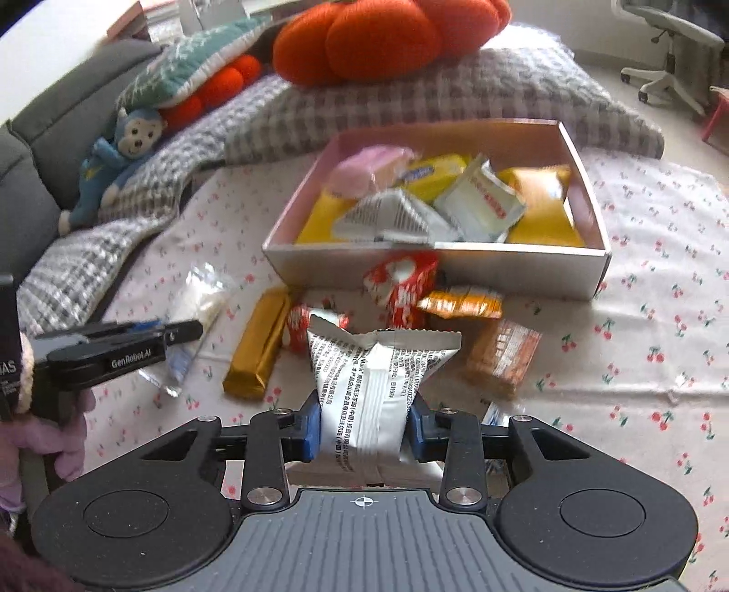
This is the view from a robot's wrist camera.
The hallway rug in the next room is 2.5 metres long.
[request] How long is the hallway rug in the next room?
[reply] 2.5 metres
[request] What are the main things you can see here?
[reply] Snack packets, open box, plush toys, cushions, robot grippers
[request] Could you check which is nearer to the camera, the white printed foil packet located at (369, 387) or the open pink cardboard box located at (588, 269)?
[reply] The white printed foil packet.
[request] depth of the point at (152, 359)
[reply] 0.189 m.
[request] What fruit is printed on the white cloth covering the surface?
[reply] Cherries
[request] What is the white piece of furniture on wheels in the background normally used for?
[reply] Sitting
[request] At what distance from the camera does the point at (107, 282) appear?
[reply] 0.360 m.
